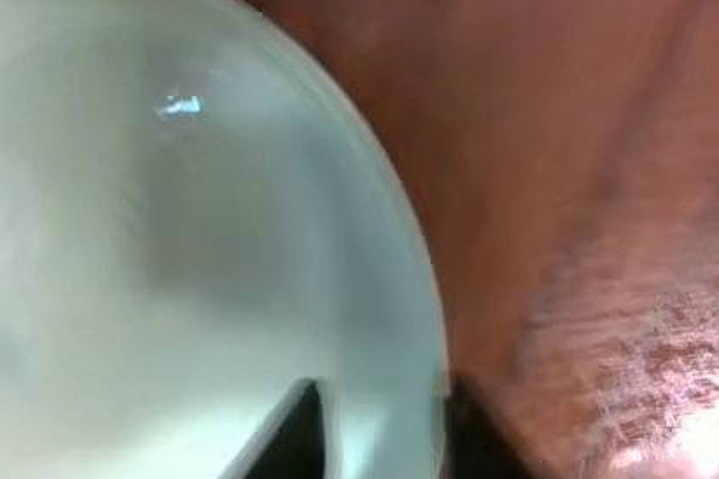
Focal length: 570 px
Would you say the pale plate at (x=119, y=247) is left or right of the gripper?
left

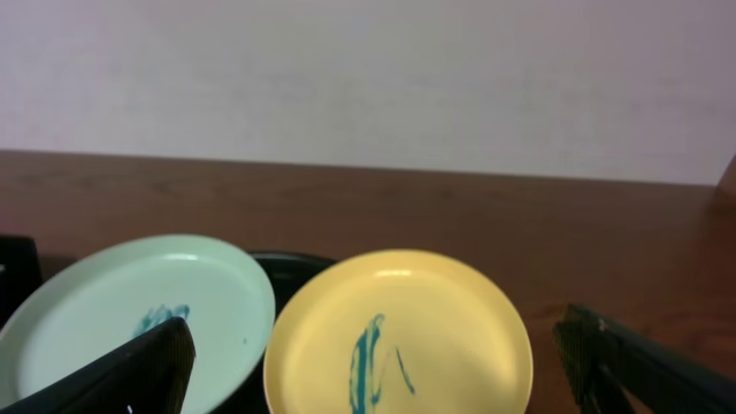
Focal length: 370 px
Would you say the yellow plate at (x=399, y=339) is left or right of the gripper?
right

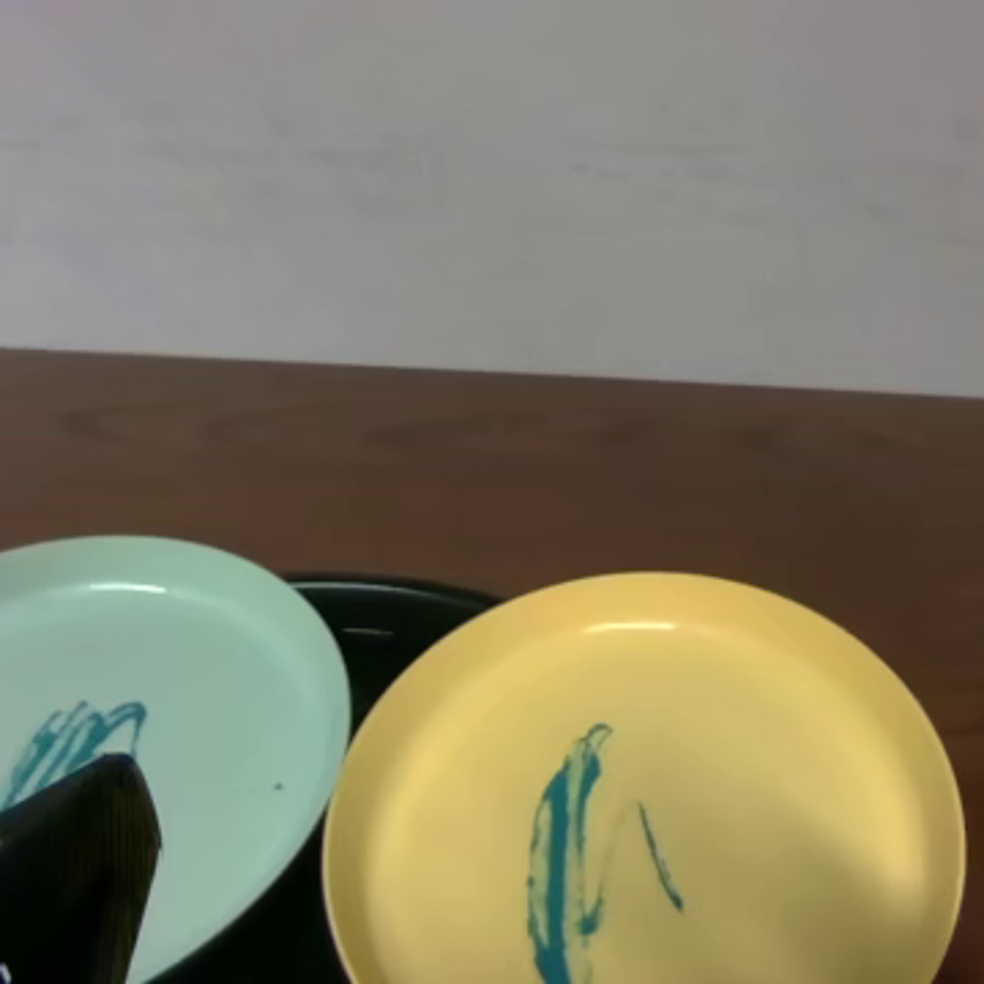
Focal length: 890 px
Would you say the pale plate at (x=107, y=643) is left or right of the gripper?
left

